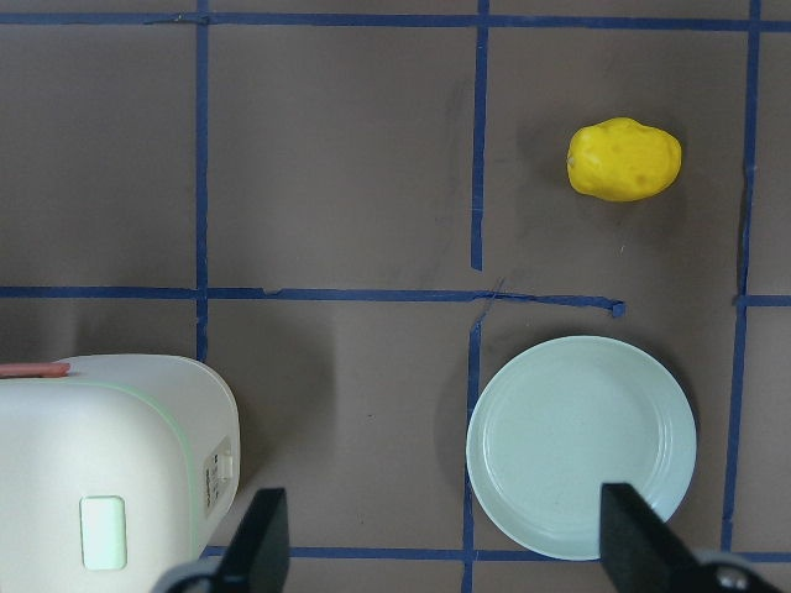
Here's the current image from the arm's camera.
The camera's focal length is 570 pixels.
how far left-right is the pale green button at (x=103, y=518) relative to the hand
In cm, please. 18.4 centimeters to the left, more or less.
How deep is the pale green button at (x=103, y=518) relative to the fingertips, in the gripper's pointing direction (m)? Something like 0.164 meters.
